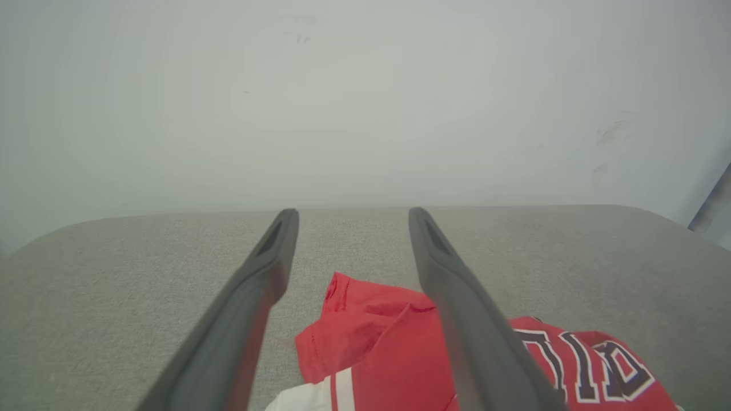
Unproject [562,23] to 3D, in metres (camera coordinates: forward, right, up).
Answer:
(0.533, 0.396, 0.344)

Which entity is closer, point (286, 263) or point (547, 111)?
point (286, 263)

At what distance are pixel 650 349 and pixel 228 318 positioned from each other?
371 millimetres

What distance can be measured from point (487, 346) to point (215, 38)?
56.9cm

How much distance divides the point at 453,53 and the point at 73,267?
25.87 inches

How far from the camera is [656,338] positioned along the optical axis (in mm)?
254

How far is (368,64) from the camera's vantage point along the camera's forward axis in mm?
514

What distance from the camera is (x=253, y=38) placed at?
0.47 meters

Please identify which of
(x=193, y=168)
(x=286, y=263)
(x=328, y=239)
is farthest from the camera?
(x=193, y=168)

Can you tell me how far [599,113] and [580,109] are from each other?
0.192 feet

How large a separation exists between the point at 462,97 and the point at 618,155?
19.13 inches

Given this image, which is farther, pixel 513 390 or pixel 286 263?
pixel 286 263

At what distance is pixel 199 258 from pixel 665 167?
113.6cm

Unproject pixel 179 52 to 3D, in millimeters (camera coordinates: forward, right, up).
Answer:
(458, -311, 242)

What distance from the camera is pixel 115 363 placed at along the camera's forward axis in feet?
0.68

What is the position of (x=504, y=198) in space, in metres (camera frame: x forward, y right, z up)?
(0.698, 0.355, -0.006)

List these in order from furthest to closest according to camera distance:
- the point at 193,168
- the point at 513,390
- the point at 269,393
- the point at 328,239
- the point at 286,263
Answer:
1. the point at 193,168
2. the point at 328,239
3. the point at 269,393
4. the point at 286,263
5. the point at 513,390

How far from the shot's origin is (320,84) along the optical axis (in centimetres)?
51.6

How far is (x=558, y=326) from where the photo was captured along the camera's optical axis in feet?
0.86

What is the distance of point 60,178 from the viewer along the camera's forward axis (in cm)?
51.7

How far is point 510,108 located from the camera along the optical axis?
0.59 m

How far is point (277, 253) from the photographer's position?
80 mm
